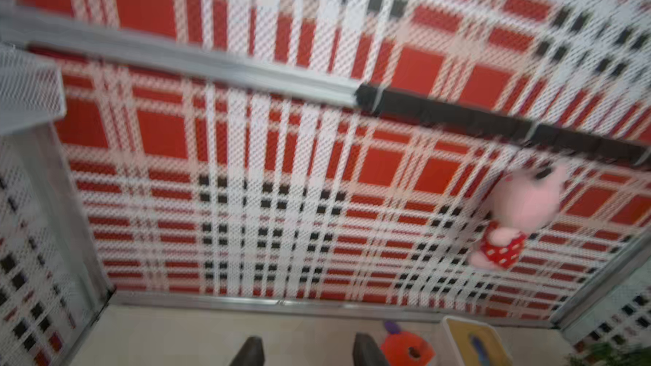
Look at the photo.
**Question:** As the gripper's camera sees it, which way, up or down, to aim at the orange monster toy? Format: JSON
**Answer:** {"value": "down"}

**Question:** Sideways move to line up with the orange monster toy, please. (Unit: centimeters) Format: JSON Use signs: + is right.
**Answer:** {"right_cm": 18.1}

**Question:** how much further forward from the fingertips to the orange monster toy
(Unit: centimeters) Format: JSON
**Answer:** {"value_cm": 22.0}

